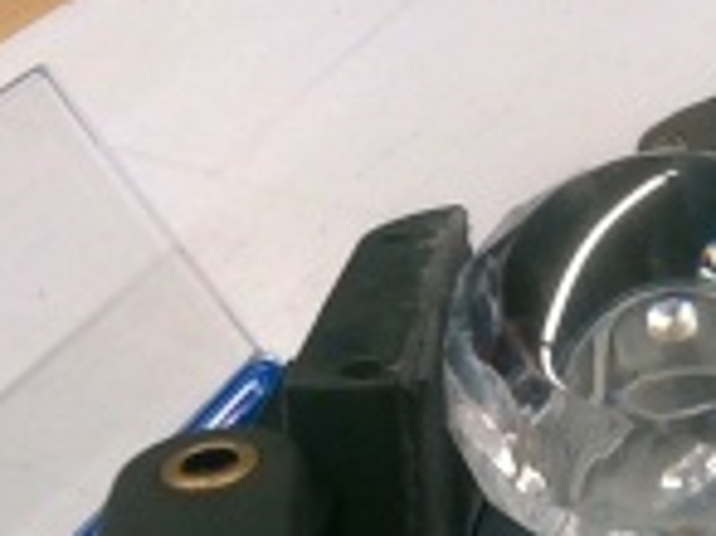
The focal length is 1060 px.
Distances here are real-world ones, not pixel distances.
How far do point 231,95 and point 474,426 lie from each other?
1.120 ft

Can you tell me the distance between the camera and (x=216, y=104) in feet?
1.349

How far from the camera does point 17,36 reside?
0.483 meters

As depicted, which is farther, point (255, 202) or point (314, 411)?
point (255, 202)

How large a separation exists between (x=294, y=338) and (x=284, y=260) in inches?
1.37

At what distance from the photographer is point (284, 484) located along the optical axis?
7.6cm

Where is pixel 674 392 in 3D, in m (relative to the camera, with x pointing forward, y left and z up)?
(0.077, -0.024, -0.009)

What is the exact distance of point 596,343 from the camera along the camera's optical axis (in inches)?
3.21

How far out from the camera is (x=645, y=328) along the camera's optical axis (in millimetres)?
80

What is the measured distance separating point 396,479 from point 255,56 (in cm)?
36.8

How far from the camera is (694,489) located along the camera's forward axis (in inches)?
2.96

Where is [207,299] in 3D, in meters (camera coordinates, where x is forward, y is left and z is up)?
(0.325, 0.042, -0.010)

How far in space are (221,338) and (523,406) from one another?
23.4 cm

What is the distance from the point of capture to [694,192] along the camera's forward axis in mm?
85

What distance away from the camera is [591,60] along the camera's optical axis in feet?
1.248

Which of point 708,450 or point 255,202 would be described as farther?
point 255,202

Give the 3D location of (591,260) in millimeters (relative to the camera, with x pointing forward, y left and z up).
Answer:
(85, -19, 1)

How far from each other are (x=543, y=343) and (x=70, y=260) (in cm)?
19.3

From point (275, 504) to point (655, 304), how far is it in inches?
1.28

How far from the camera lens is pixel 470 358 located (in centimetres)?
8.7
